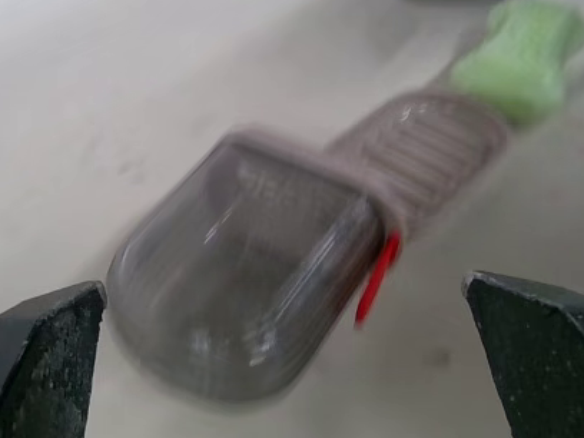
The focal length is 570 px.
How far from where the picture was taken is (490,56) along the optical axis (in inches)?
10.66

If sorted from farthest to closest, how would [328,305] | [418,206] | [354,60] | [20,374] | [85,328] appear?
[354,60], [418,206], [328,305], [85,328], [20,374]

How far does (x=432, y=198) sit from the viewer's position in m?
0.230

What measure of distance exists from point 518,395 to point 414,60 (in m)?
0.251

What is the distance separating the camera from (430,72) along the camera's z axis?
0.301m

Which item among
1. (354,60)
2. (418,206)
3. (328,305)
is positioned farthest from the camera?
(354,60)

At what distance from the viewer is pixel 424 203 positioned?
0.227m

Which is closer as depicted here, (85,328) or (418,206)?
(85,328)

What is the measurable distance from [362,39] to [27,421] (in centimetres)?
30.3

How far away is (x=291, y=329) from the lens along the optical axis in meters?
0.145

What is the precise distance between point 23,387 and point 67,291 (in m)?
0.030

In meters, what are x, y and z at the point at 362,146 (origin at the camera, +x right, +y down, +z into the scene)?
(0.031, -0.032, 0.253)

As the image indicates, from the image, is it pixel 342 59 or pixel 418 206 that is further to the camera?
pixel 342 59

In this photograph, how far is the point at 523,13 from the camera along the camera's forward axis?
30.2 cm

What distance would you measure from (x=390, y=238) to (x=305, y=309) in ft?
0.146

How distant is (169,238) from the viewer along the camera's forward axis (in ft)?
0.553

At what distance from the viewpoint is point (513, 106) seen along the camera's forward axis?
27.0 centimetres

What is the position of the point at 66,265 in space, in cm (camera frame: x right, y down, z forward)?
(-8.4, 1.7, 20.1)

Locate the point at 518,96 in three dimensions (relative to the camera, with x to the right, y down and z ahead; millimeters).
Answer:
(104, -56, 268)

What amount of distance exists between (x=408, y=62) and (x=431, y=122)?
0.058 meters

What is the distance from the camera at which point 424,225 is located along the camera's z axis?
21.9 cm

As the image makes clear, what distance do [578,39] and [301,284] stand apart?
0.781 feet
